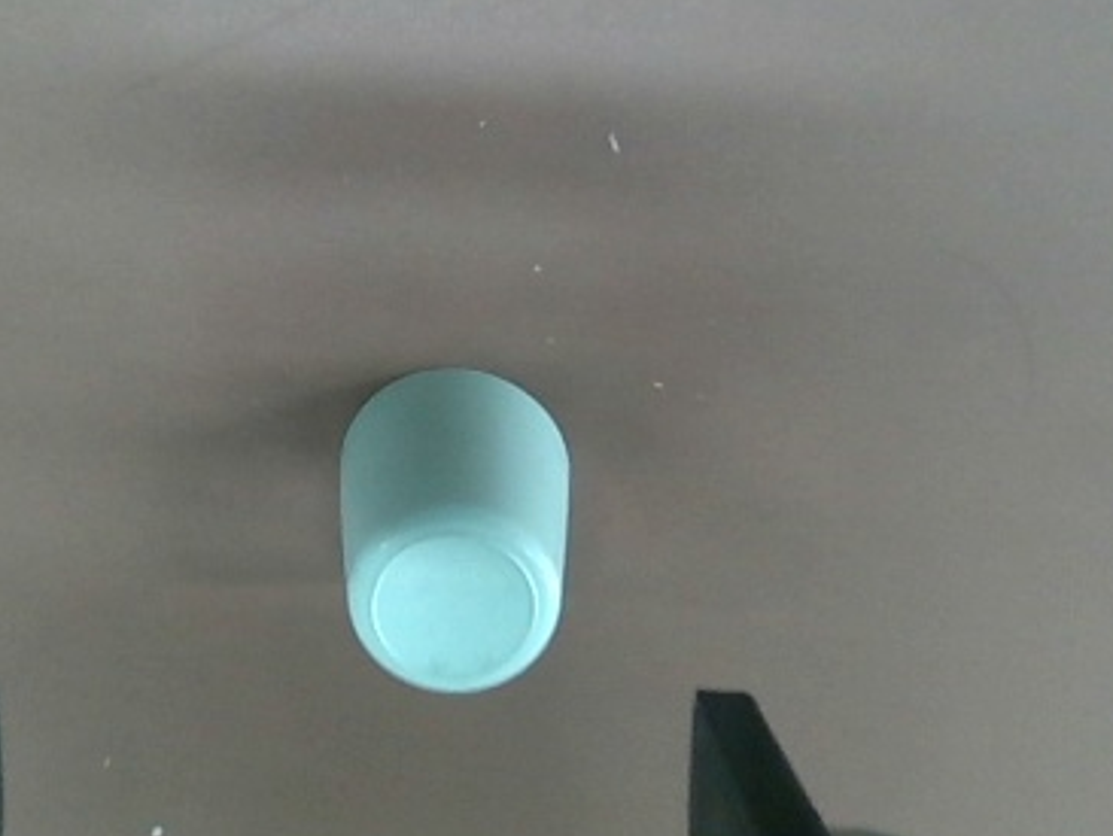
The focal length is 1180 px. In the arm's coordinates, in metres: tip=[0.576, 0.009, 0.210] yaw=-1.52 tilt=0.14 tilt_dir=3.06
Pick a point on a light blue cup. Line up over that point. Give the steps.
Light blue cup: at (451, 454)
Spot straight below the gripper: (406, 312)
Gap right in the image ≈ 0.014 m
Gap up in the image ≈ -0.026 m
Image right, in the arm's axes = (cos(yaw), sin(yaw)) = (cos(-1.52), sin(-1.52)) = (0.051, -0.999)
Image up, in the arm's axes = (-sin(yaw), cos(yaw)) = (0.999, 0.051)
Move = gap right · image right + gap up · image up = 0.014 · (0.051, -0.999) + (-0.026) · (0.999, 0.051) = (-0.025, -0.015) m
Goal = tip + move = (0.576, 0.009) + (-0.025, -0.015) = (0.551, -0.006) m
Distance to move = √((-0.025)² + (-0.015)²) = 0.029 m
Lined up before moving (within 0.02 m)? 0.029 ≥ 0.02, so no
